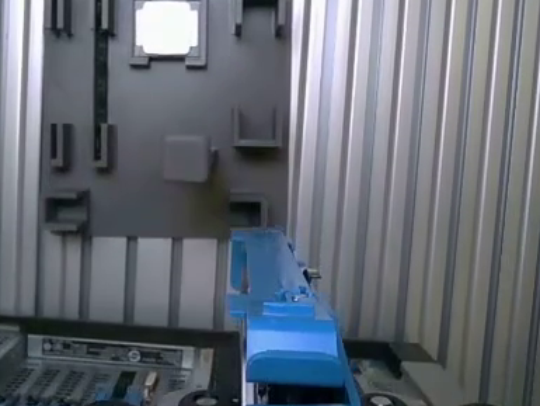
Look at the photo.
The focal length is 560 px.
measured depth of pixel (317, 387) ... 4.6in
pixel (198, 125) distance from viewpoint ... 18.1in
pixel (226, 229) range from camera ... 18.4in
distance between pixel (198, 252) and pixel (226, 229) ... 1.2in
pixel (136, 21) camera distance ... 17.3in
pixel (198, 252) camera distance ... 18.6in
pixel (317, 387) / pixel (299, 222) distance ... 14.3in
